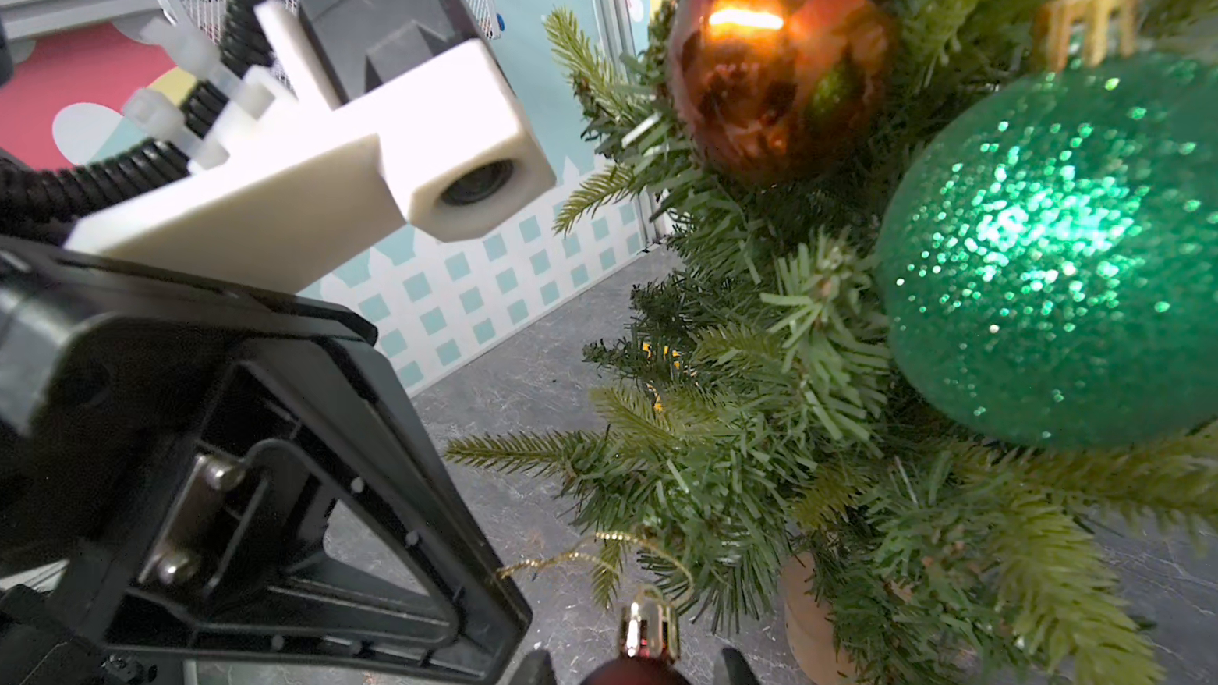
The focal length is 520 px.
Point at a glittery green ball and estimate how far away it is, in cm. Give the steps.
Pixel: (1110, 237)
Opposite edges: (1077, 69), (1146, 438)
Apparent span = sqrt((1146 - 1077)^2 + (438 - 69)^2) = 375 px
Physical span ≈ 5.0 cm
Distance from the camera = focal length * physical span / apparent span = 520 * 5.0 / 375 = 6.9 cm
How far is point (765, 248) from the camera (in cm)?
15.5
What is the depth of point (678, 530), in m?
0.155
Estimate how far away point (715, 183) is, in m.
0.140
